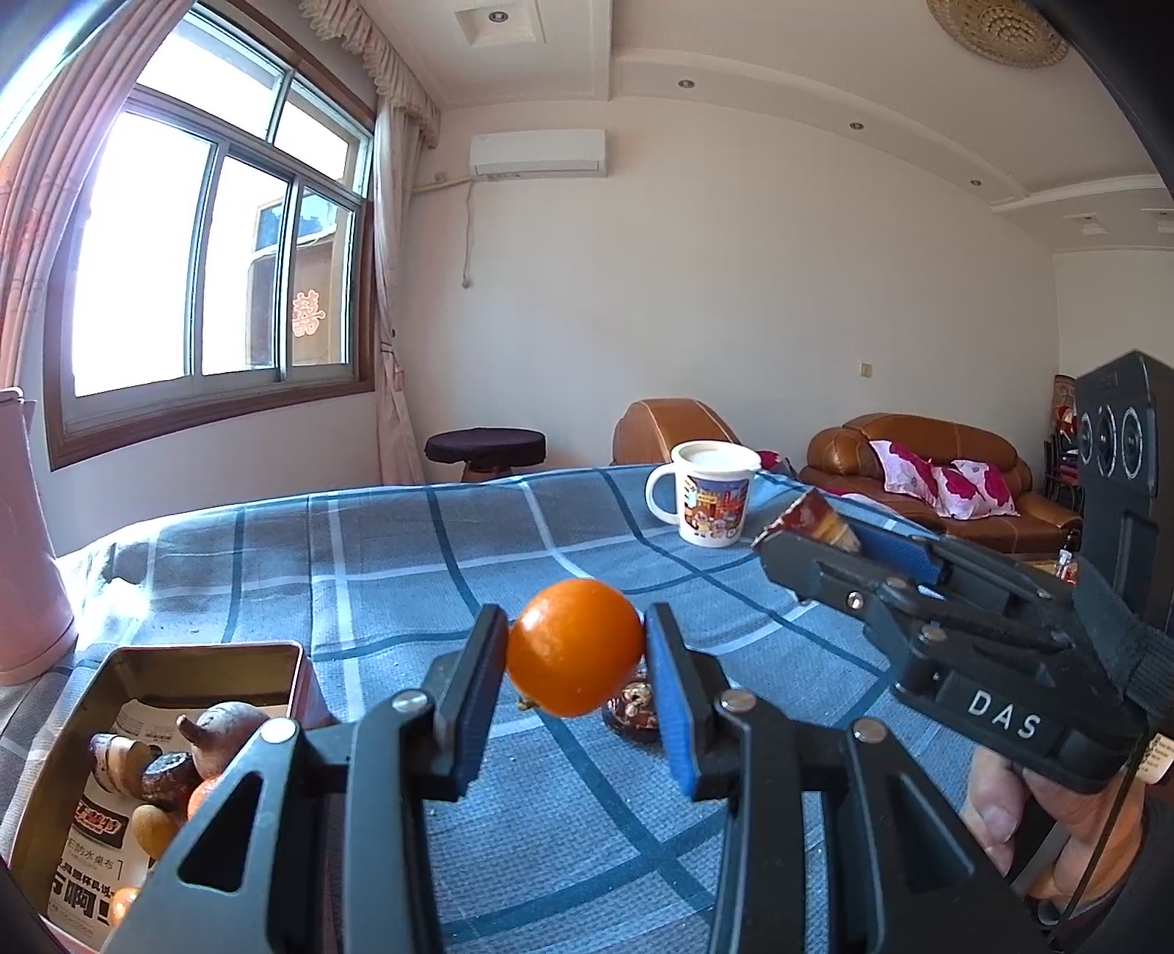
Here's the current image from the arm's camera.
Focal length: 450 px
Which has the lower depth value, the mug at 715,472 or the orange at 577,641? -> The orange is in front.
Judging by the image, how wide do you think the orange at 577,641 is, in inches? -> Around 1.3 in across.
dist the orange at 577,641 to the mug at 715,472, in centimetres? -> Looks like 36.5 cm.
